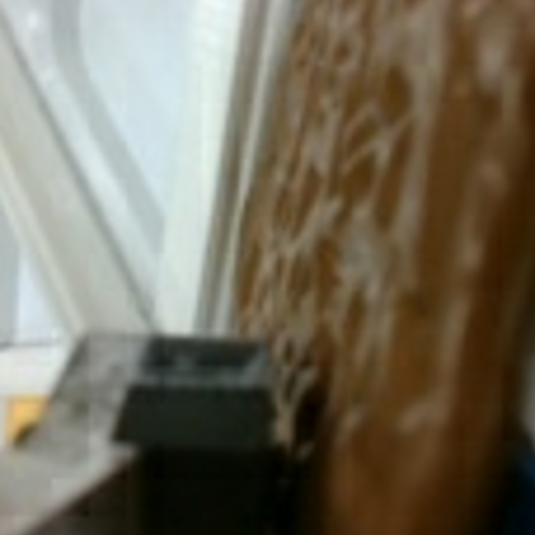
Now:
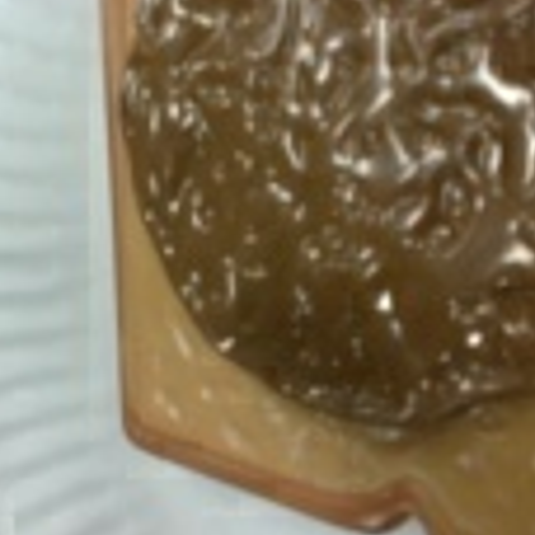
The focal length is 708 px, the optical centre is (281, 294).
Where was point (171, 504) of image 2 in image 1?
out of view
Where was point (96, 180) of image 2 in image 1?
out of view
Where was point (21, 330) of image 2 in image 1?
out of view
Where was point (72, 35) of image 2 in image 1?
out of view
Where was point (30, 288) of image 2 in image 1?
out of view
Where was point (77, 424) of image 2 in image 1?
out of view
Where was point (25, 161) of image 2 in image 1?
out of view
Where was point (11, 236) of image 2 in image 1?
out of view
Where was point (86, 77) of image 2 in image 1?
out of view
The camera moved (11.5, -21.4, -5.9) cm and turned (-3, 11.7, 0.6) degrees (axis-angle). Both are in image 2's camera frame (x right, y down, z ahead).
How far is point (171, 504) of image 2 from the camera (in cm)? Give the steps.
Match in image 1: out of view, so can't triangulate
Estimated depth ≈ 13.5 cm
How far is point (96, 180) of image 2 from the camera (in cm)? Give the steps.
Match in image 1: out of view, so can't triangulate
Estimated depth ≈ 13.3 cm
